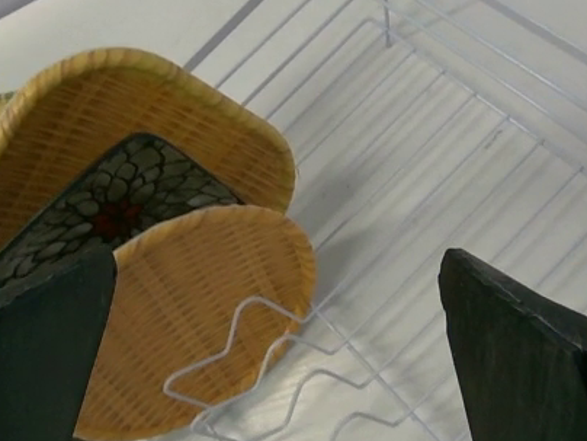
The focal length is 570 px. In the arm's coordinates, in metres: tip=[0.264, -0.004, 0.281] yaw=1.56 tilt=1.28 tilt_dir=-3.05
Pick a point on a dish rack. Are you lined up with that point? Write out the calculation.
Dish rack: pixel (443, 122)
Spot straight below the gripper: (422, 358)
Gap right in the image ~ 0.029 m
Gap up in the image ~ 0.167 m
Image right, in the arm's axes = (cos(yaw), sin(yaw)) = (cos(1.56), sin(1.56)) = (0.011, 1.000)
Image up, in the arm's axes = (-sin(yaw), cos(yaw)) = (-1.000, 0.011)
Move = gap right * image right + gap up * image up = 0.029 * (0.011, 1.000) + 0.167 * (-1.000, 0.011) = (-0.167, 0.031) m
New position = tip + move = (0.264, -0.004) + (-0.167, 0.031) = (0.097, 0.027) m
Length of the move = sqrt((-0.167)**2 + 0.031**2) = 0.170 m
Lined up (within 0.02 m)? 0.170 >= 0.02, so no
